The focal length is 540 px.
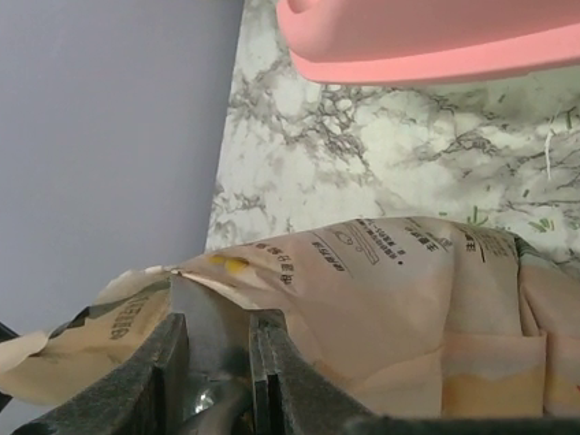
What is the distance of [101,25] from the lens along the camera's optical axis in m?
0.713

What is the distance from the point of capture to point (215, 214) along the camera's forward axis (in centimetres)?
76.3

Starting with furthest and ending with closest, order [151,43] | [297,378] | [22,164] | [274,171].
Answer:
1. [151,43]
2. [22,164]
3. [274,171]
4. [297,378]

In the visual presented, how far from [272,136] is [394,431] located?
1.958 ft

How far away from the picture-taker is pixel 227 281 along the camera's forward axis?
0.165m

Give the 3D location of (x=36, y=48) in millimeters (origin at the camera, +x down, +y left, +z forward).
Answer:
(-219, 328, 684)

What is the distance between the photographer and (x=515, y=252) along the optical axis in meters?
0.257

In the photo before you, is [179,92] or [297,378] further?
[179,92]

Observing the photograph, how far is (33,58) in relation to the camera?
26.94 inches

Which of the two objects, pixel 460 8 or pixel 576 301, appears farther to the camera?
pixel 576 301

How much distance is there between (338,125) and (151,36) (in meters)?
0.380

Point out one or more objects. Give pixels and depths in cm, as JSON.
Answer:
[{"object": "pouch", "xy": [420, 315], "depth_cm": 20.9}]

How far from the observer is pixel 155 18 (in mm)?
742

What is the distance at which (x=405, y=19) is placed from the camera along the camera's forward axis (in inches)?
9.50

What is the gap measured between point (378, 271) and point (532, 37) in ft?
0.349

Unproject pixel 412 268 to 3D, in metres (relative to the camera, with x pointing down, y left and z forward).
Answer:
(0.021, -0.049, 0.220)

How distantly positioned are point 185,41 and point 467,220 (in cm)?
55.1

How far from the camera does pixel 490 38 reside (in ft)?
0.762
